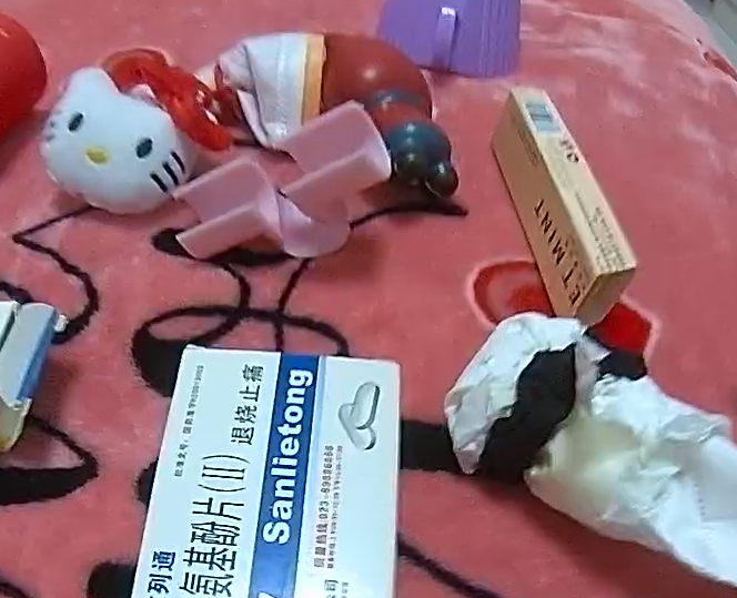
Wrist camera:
What distance separates the spot at pixel (86,20) from the camera?
[1] 0.34 m [2] 0.17 m [3] 0.66 m [4] 1.27 m
1
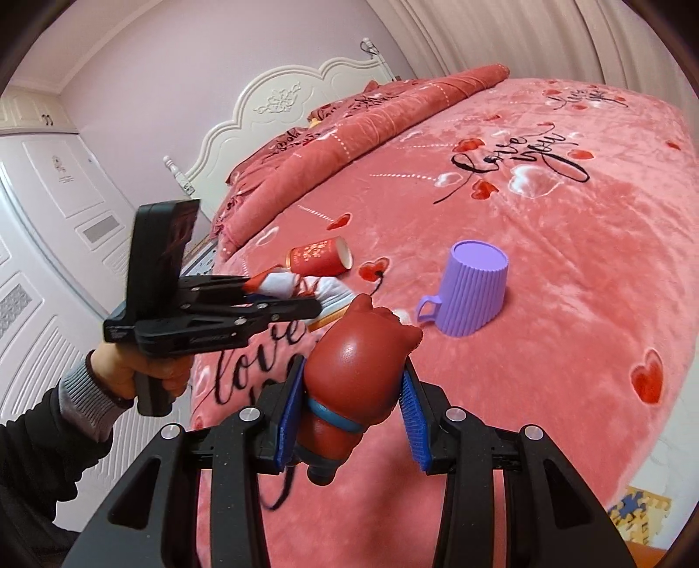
What distance separates the spot at pixel (551,254) from the camera?
[1] 0.11 m [2] 0.96 m [3] 0.23 m [4] 0.47 m
3
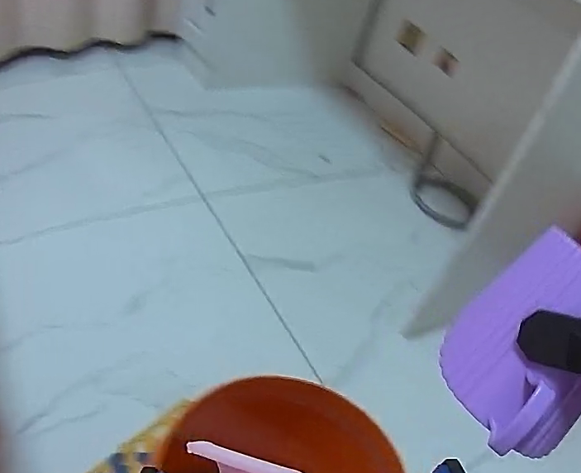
What distance separates the spot at pixel (211,306) from the camera?
[1] 1.32 m [2] 0.94 m
2
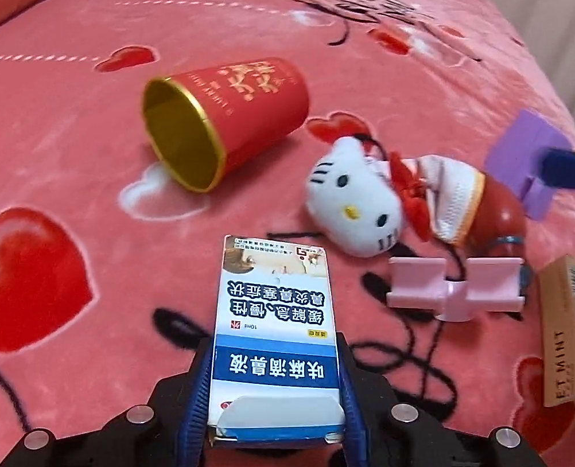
What distance separates the spot at pixel (454,211) from the camera?
[1] 0.06 m [2] 0.19 m [3] 0.08 m [4] 0.13 m
2
